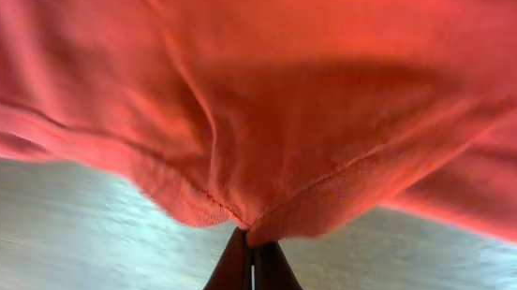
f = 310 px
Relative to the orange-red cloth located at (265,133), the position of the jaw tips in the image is lower.
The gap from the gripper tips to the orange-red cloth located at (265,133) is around 1.5 inches.
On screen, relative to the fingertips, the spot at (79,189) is higher.
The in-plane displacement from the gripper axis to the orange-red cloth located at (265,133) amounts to 0.2 inches right and 0.9 inches up.
